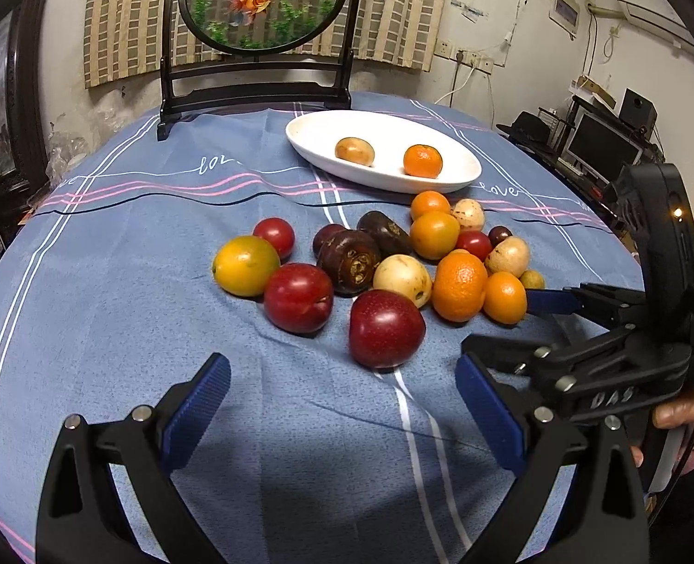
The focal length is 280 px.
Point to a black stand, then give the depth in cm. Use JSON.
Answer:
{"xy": [255, 94], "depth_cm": 42.4}

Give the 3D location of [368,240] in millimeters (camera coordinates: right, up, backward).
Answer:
(14, 26, -179)

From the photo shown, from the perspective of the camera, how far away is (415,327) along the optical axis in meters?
0.14

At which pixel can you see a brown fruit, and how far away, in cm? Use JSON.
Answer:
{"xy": [354, 151], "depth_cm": 28.2}

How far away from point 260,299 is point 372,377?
0.08 meters

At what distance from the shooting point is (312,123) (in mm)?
361

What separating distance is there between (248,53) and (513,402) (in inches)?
22.68

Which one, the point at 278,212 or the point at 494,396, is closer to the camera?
the point at 494,396

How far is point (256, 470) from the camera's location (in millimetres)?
103

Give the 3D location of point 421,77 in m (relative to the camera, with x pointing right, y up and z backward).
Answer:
(0.335, 0.901, -0.987)

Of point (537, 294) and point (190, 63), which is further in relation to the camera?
point (190, 63)

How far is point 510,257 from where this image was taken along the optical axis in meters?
0.19

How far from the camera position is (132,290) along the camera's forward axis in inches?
6.15

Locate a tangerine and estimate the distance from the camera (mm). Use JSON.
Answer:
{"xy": [423, 160], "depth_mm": 287}

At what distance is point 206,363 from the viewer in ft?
0.31

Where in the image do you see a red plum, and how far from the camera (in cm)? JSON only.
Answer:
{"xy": [386, 328], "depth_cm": 13.4}

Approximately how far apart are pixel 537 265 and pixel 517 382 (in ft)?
0.48

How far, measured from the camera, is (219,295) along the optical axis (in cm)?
16.7

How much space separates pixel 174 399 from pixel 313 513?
79mm

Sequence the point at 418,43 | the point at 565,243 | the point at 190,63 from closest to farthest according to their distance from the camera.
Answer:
the point at 565,243 → the point at 190,63 → the point at 418,43

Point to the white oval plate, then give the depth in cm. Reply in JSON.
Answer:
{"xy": [315, 130], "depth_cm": 35.9}

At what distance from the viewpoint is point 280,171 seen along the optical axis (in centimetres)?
29.0
